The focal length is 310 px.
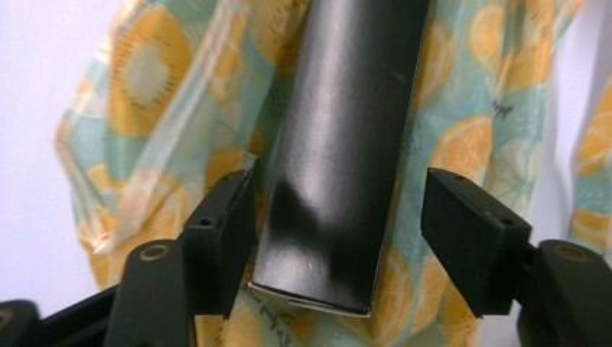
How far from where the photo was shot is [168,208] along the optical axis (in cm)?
10.2

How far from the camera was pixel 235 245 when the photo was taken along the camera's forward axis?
0.081m

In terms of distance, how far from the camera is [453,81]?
0.137 metres

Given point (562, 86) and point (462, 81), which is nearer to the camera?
point (462, 81)

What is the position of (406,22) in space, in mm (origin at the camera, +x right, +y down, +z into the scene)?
(36, -54, 111)

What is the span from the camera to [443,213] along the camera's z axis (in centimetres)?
8.6

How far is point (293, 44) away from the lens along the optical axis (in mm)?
167

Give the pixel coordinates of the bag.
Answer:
(166, 93)

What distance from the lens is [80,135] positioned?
0.168 m

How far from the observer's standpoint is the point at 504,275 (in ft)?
0.221

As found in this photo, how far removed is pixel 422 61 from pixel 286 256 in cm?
10.9

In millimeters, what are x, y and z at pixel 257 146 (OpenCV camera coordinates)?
(-26, -15, 169)

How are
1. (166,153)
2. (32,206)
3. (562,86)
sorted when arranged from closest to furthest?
(166,153) < (562,86) < (32,206)

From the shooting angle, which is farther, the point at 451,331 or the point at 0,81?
the point at 0,81

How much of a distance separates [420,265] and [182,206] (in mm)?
97

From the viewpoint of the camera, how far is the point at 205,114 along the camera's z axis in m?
0.111

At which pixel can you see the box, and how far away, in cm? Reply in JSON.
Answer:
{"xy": [339, 145], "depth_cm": 10.7}

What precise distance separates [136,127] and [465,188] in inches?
4.19

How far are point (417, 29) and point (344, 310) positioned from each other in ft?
0.326
